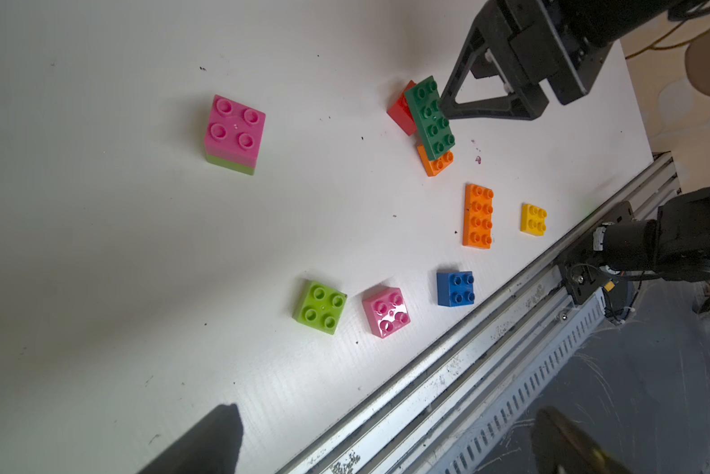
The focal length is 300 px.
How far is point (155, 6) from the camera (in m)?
0.210
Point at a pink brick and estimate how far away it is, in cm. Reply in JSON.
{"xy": [236, 122], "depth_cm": 19.6}
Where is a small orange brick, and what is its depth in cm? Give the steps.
Position in the image: (479, 196)
Endpoints: (477, 247), (480, 186)
Size in the image = √((480 − 477)² + (247 − 186)²) = 61 px
Physical size ≈ 6.4 cm
Depth = focal length × physical size ÷ size in the image = 300 × 6.4 ÷ 61 = 31.5 cm
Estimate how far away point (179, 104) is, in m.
0.214
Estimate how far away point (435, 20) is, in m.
0.324
